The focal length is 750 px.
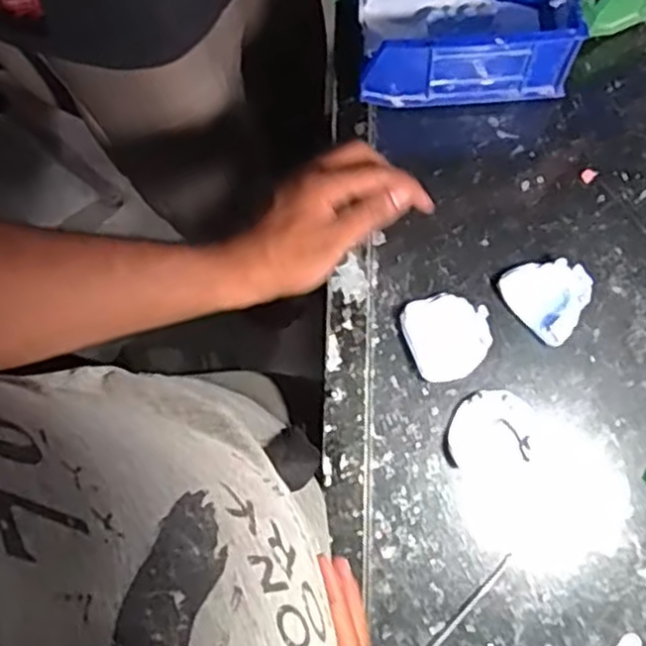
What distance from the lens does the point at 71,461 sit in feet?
0.800

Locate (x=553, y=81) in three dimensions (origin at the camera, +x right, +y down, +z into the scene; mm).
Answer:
(182, -191, 567)

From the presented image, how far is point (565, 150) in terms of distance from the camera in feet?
1.893

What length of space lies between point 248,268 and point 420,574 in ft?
0.789

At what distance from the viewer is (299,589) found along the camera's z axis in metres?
0.333

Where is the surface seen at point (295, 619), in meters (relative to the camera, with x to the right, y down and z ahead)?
(-0.010, 0.120, 0.315)

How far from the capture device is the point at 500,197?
22.63 inches

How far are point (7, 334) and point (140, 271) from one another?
8.2cm

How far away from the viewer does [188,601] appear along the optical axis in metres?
0.259

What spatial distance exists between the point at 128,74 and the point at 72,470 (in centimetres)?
46.3

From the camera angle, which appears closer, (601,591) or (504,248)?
(601,591)

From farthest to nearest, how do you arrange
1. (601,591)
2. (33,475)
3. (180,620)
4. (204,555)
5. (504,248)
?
(504,248) > (601,591) > (204,555) > (180,620) > (33,475)

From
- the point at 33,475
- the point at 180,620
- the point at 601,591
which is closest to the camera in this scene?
the point at 33,475

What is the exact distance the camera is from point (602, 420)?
1.745 feet

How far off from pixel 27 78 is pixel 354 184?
42.2cm

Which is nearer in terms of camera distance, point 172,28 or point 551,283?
point 551,283

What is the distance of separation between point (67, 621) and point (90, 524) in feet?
0.099

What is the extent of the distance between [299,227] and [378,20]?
208mm

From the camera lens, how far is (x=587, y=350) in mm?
543

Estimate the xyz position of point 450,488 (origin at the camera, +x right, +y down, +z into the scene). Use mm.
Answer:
(91, 117, 533)

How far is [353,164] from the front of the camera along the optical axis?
0.505 meters

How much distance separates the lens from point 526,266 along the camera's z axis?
1.788ft

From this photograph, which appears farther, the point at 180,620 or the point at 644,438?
the point at 644,438
